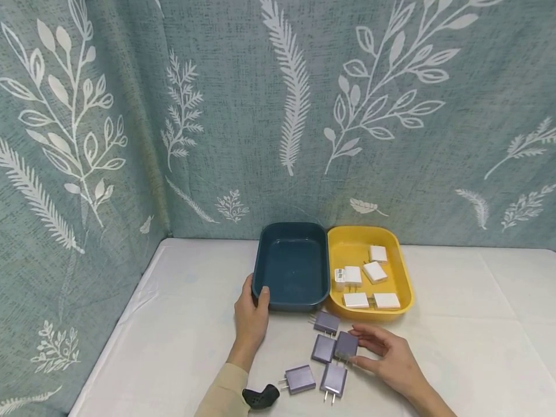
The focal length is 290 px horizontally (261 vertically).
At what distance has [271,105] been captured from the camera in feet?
1.467

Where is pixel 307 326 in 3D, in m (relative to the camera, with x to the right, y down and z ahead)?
(0.059, 0.268, 0.588)

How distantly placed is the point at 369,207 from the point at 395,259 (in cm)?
15.3

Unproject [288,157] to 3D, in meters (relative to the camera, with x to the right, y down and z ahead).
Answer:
(0.019, -0.105, 0.534)

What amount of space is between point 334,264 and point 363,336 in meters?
0.182

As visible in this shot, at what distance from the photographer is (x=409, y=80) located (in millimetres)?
428

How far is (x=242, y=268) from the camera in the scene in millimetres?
715

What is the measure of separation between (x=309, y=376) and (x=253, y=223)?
1.238ft

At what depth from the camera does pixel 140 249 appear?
63.2 cm

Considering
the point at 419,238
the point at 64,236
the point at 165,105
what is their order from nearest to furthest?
the point at 64,236 → the point at 165,105 → the point at 419,238

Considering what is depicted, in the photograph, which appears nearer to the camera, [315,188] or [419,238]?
[315,188]

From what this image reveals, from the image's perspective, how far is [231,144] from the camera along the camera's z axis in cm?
50.7

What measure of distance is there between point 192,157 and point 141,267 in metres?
0.334

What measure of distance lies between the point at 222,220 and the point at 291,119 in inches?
13.44

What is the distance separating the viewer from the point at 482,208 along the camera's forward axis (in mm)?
617

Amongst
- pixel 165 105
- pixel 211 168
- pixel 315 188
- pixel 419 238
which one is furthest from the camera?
pixel 419 238

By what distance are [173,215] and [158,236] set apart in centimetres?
9.2

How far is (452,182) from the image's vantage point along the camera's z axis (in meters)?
0.561

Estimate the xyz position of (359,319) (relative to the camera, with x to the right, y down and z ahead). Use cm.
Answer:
(16.4, 25.1, 59.3)

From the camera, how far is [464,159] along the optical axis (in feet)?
1.710

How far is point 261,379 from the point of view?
519 millimetres

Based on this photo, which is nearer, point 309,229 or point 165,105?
point 165,105

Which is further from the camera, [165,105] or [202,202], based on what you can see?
[202,202]
